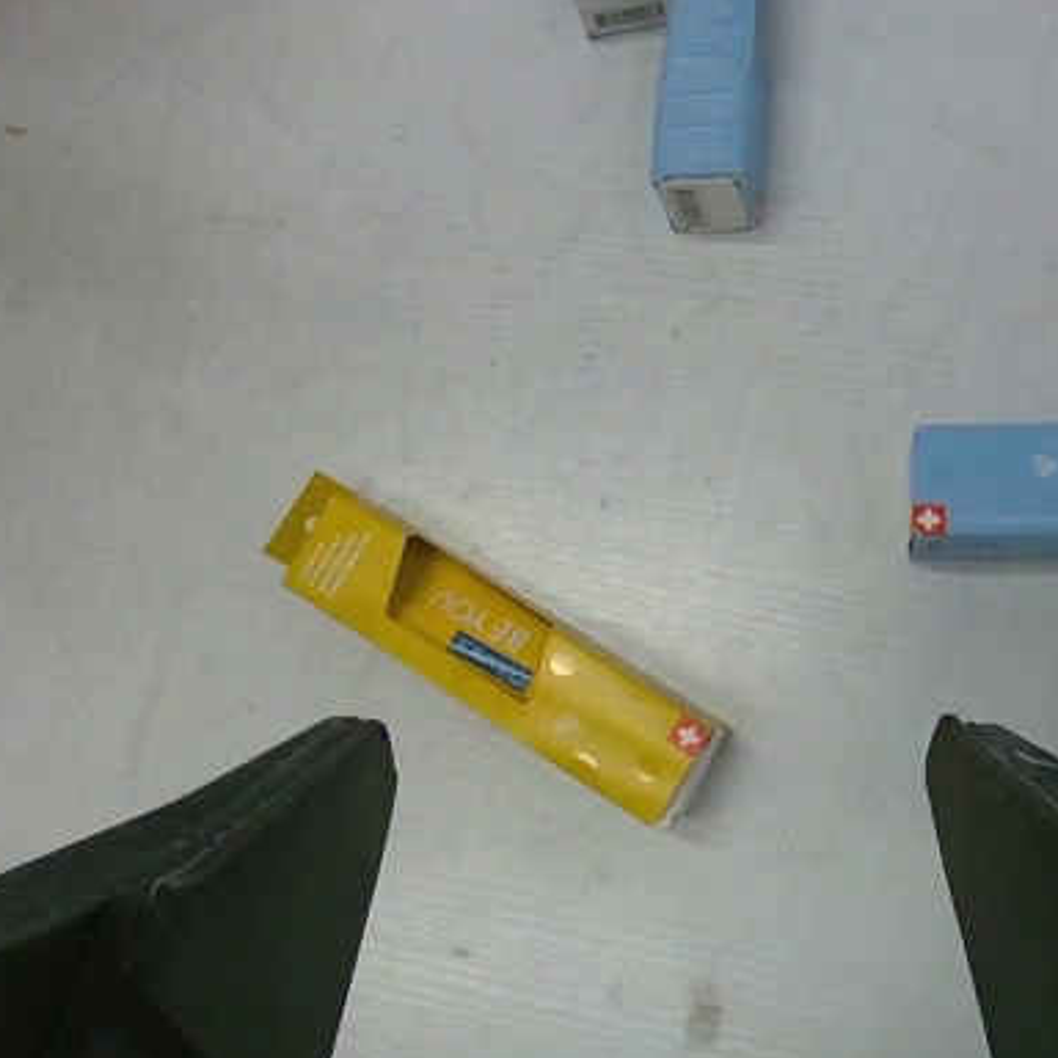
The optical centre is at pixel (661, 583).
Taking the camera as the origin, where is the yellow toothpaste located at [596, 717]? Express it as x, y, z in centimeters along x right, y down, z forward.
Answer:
(-2.0, 4.2, 34.3)
